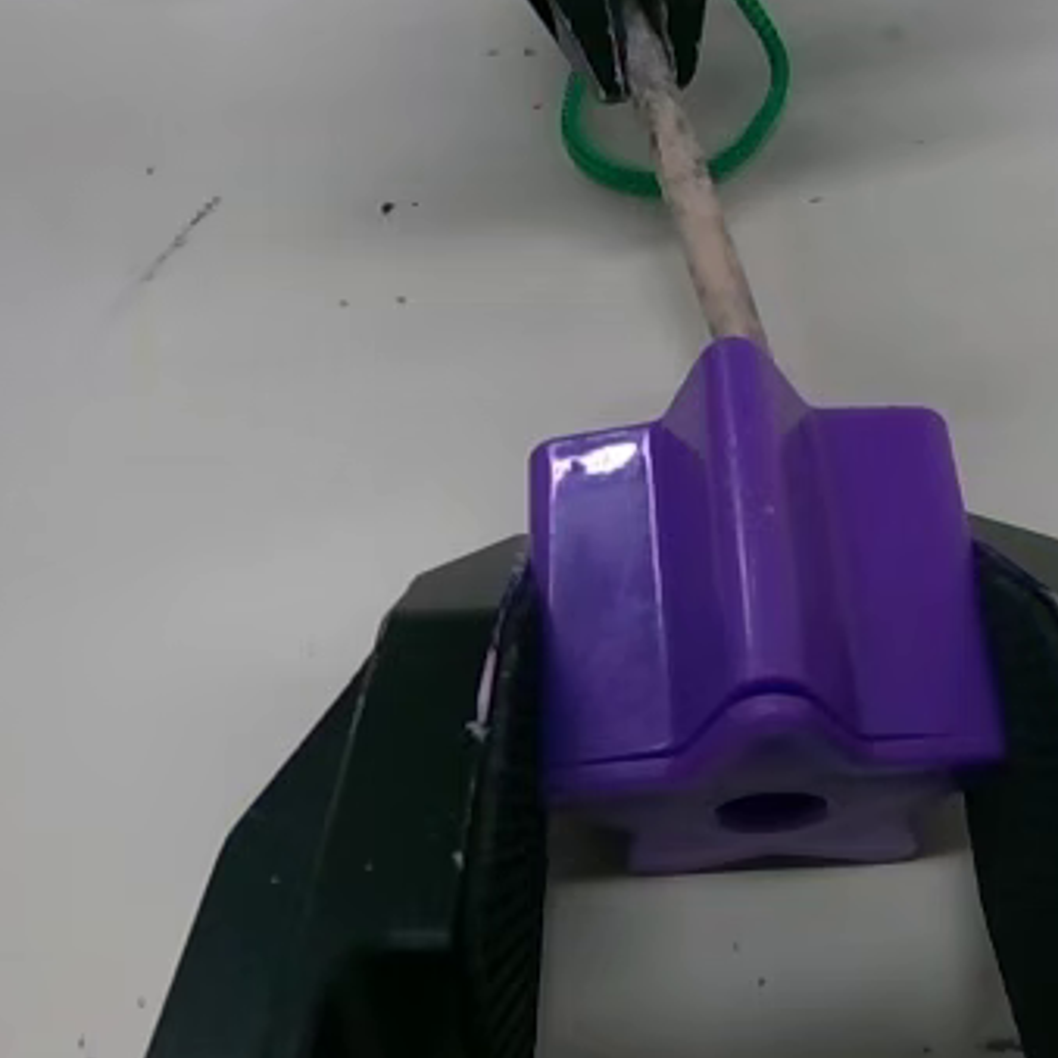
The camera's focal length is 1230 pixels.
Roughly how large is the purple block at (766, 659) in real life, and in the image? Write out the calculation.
Actual size: about 3.6 cm
Edges: (751, 346), (777, 857)
Size in the image = sqrt((777 - 751)^2 + (857 - 346)^2) = 512 px
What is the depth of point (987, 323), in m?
0.120
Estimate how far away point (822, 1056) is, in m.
0.085
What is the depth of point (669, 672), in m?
0.080
